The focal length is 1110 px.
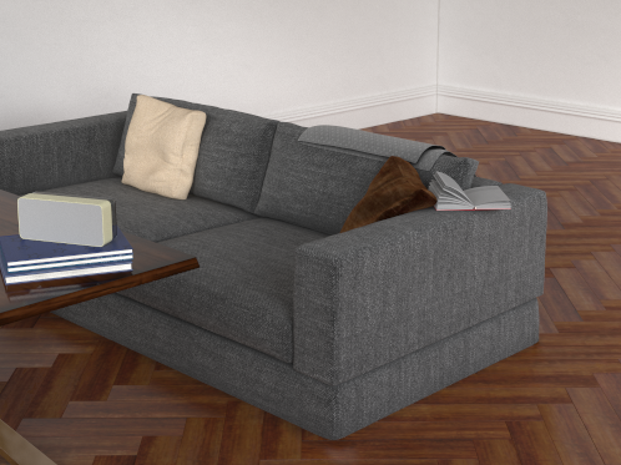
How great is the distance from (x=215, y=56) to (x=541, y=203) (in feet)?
12.4

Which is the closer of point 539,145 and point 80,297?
point 80,297

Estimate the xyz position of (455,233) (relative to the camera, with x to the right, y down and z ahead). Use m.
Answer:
(0.53, 0.00, 4.01)

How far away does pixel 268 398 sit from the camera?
3942 mm

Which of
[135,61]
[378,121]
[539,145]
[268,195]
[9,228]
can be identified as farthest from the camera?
[378,121]

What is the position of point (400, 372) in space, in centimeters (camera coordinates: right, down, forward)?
(32, 49, 394)

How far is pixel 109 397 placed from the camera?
409cm

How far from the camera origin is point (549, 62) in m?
8.59

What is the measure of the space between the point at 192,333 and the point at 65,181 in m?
1.79

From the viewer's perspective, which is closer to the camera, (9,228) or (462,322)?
(9,228)

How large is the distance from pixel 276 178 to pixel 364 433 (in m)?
1.52

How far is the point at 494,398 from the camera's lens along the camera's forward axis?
160 inches

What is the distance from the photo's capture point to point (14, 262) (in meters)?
3.03

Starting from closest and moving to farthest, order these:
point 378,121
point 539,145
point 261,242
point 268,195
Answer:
1. point 261,242
2. point 268,195
3. point 539,145
4. point 378,121

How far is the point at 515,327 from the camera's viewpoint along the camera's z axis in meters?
4.42

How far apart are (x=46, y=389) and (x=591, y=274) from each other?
8.76ft

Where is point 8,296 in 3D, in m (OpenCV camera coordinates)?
(-0.79, 0.17, 2.93)

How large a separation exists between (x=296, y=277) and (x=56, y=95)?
358 centimetres

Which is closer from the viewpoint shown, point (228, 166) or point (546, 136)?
point (228, 166)

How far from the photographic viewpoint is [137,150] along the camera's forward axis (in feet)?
17.9

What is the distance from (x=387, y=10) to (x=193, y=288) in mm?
5137

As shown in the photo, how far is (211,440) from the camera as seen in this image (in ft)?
12.4

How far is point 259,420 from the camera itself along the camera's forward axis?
3.90m
